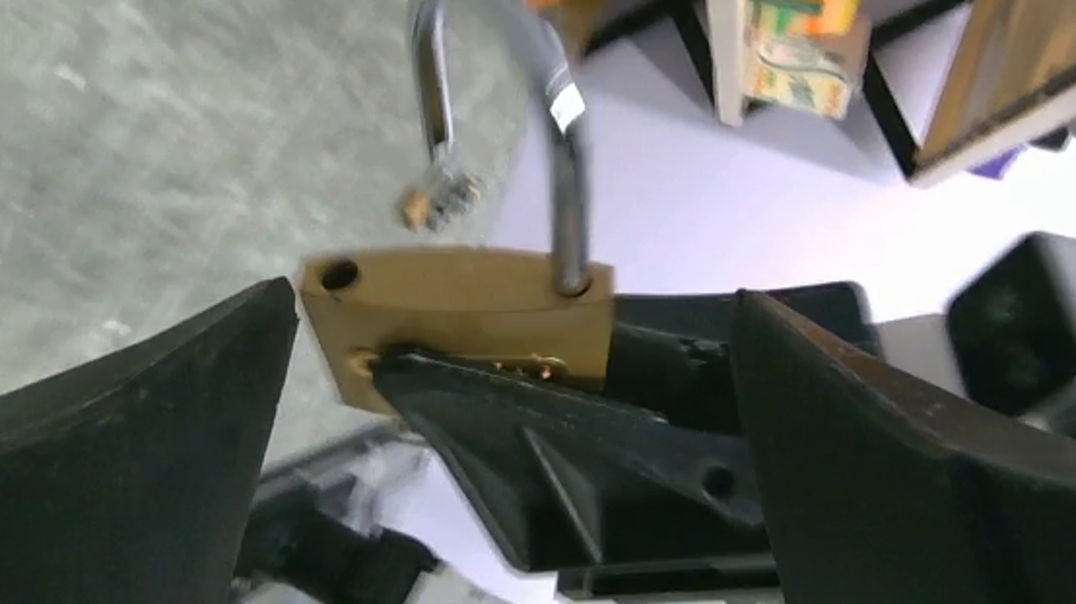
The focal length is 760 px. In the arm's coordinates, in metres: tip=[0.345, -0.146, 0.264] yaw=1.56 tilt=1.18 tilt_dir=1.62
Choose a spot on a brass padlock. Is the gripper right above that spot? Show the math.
Brass padlock: pixel (525, 311)
Where the gripper would land: (432, 270)
Error right in the image: about 0.002 m
Error up in the image: about -0.006 m
Image right, in the arm's axes = (cos(yaw), sin(yaw)) = (cos(1.56), sin(1.56)) = (0.011, 1.000)
Image up, in the arm's axes = (-sin(yaw), cos(yaw)) = (-1.000, 0.011)
Move = error right * image right + error up * image up = 0.002 * (0.011, 1.000) + (-0.006) * (-1.000, 0.011) = (0.006, 0.002) m
Target = tip + move = (0.345, -0.146) + (0.006, 0.002) = (0.351, -0.144) m
Length of the move = sqrt(0.006^2 + 0.002^2) = 0.006 m
Lined up (within 0.02 m)? 0.006 < 0.02, so yes
